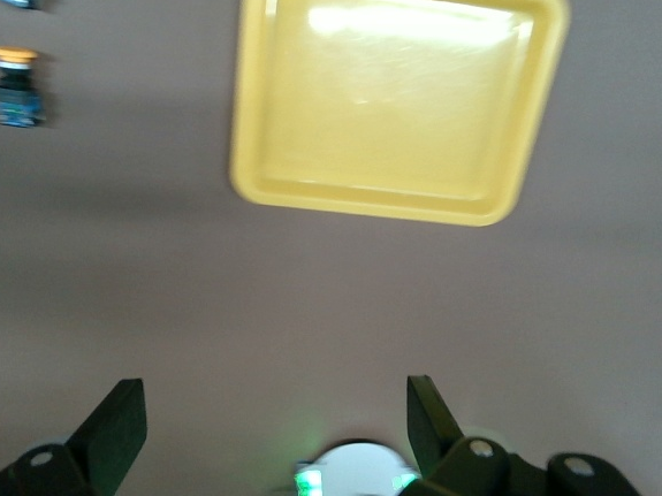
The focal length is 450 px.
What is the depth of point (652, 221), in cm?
56.8
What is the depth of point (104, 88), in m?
0.492
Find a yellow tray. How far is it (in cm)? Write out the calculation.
Location: (393, 81)
Opposite edges: (237, 70), (541, 111)
Size in the image = √((541 − 237)² + (111 − 70)²) = 307 px
Physical size ≈ 33.6 cm
Distance = focal length × physical size / size in the image = 450 × 33.6 / 307 = 49.3 cm
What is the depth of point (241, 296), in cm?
58.8
